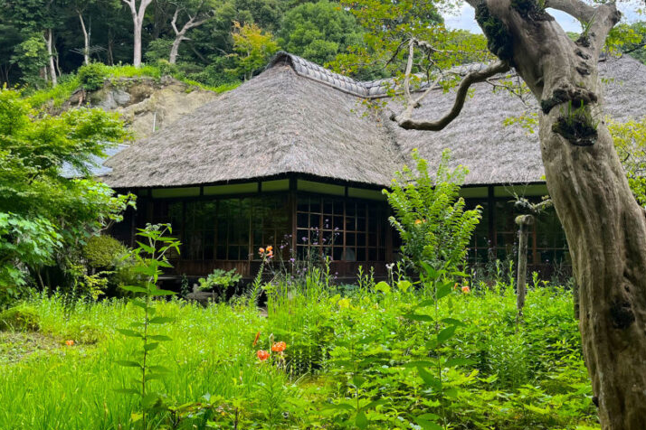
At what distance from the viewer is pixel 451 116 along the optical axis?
10.4 feet

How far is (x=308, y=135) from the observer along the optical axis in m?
10.1

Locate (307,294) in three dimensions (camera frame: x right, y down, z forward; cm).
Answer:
(-14, 70, 488)

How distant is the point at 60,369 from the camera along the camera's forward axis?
134 inches

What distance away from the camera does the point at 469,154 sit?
10.7 meters

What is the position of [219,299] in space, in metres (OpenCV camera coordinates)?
(-1.71, 1.39, 9.18)

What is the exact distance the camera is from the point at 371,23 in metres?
4.43

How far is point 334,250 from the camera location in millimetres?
10858

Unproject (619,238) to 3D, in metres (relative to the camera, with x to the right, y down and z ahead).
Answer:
(0.95, 0.08, 1.74)

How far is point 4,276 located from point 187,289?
457cm

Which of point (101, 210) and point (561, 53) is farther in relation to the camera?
point (101, 210)

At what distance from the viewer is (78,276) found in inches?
317

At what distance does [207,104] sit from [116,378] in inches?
477

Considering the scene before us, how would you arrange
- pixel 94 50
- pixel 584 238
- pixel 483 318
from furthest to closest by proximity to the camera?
pixel 94 50 → pixel 483 318 → pixel 584 238

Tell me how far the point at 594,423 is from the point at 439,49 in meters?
3.25

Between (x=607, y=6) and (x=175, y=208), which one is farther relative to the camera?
(x=175, y=208)

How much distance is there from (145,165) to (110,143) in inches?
133

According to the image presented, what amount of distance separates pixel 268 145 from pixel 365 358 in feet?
24.0

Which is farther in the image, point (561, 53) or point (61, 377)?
point (61, 377)

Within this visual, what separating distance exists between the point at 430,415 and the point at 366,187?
9273mm

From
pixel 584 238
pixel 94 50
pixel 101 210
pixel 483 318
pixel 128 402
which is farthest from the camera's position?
pixel 94 50

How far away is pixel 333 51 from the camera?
19.7 metres

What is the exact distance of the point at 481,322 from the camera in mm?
3947
